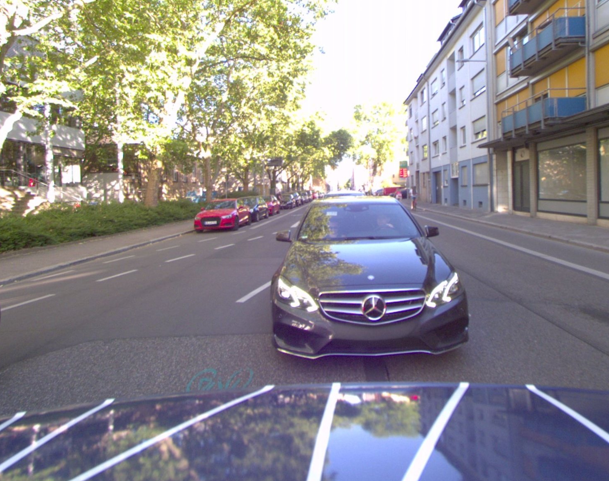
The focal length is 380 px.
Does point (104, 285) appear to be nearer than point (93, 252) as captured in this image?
Yes

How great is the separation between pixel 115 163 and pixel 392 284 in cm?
4116

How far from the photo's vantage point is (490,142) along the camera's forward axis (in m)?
20.1

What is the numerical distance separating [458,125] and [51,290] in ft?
84.9

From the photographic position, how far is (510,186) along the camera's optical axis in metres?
18.2

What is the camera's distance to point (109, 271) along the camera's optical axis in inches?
376

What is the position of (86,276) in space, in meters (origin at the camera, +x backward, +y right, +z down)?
(-9.15, -4.84, 0.75)

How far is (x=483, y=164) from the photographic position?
21.9 m

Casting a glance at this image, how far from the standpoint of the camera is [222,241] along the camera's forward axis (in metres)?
14.2

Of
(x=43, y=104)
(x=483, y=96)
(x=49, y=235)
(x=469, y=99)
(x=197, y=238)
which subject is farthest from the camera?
(x=469, y=99)

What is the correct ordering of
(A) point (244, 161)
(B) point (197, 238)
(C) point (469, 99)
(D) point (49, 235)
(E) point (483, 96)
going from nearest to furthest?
(D) point (49, 235) < (B) point (197, 238) < (E) point (483, 96) < (C) point (469, 99) < (A) point (244, 161)

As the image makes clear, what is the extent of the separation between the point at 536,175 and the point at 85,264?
17.1 metres

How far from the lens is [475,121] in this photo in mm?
22563

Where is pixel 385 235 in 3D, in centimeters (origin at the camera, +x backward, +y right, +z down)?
(-525, 116, -8)

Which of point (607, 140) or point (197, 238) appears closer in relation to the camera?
point (607, 140)

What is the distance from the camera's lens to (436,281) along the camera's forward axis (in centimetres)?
347

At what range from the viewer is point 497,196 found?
19840 millimetres

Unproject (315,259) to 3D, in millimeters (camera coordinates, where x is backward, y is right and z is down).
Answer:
(-4341, 150, 194)

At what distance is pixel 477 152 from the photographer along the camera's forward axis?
22.4m

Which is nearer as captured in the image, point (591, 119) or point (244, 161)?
point (591, 119)

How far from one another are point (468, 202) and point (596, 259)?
17463 millimetres

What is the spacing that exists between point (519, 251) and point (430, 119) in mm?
27969

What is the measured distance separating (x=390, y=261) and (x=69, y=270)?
8.97 m
